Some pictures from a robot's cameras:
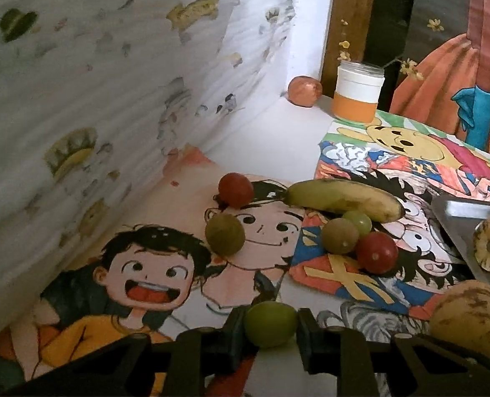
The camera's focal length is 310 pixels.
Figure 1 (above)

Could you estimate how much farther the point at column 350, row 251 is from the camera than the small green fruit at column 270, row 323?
9.0 centimeters
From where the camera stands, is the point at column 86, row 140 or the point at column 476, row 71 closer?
The point at column 86, row 140
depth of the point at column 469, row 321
12.2 centimeters
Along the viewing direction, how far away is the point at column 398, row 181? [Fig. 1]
34.4 centimeters
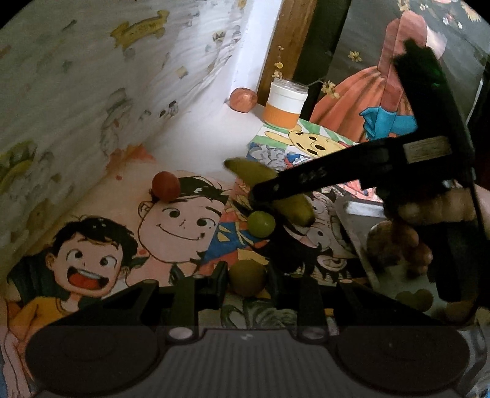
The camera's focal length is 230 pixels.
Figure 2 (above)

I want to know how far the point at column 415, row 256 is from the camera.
13.9 centimeters
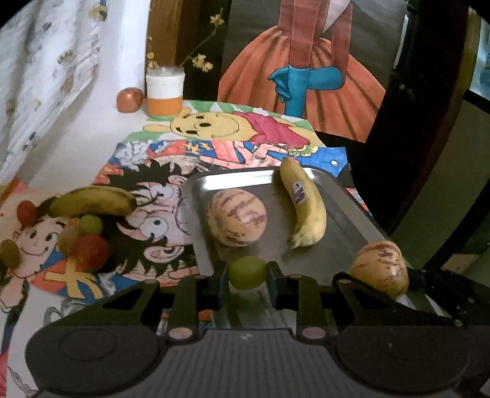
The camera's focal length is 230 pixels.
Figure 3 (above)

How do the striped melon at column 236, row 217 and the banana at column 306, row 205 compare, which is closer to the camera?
The striped melon
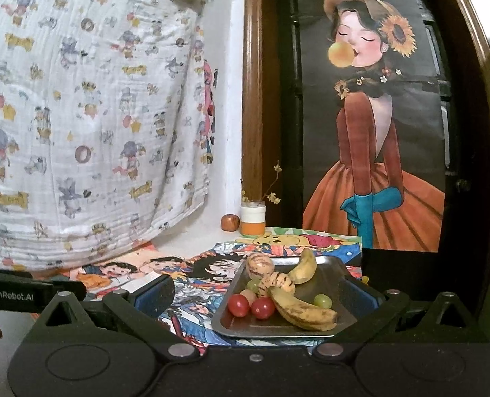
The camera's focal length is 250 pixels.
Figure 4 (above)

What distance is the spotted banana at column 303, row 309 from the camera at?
27.3 centimeters
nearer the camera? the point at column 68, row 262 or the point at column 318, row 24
The point at column 68, row 262
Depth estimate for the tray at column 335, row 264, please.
48.1 centimeters
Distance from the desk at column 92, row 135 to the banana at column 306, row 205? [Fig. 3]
40.0 centimeters
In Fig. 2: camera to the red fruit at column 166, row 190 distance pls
20.9 centimeters
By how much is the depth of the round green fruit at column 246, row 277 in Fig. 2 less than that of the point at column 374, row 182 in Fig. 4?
76.7 centimeters
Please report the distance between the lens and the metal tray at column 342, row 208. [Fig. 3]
27.2 centimeters
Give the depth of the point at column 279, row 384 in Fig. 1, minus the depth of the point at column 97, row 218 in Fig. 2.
-4.2 centimeters
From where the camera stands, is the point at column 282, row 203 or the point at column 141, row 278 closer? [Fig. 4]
The point at column 141, row 278
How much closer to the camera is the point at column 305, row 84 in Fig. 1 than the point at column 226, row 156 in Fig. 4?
41.1 centimeters
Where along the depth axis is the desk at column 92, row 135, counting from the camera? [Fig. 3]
34.2 centimeters
